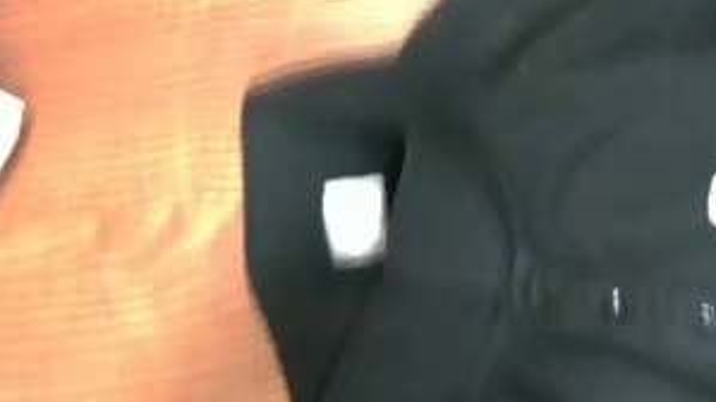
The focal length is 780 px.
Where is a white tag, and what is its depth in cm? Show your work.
Position in the image: (350, 192)
Opposite edges: (355, 178), (355, 266)
Size in the image = 266 - 178 = 88 px
Actual size ≈ 4.0 cm
Distance = focal length · actual size / size in the image = 780 · 4.0 / 88 = 35.5 cm
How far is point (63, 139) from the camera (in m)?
0.355
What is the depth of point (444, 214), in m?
0.353
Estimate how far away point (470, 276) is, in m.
0.356
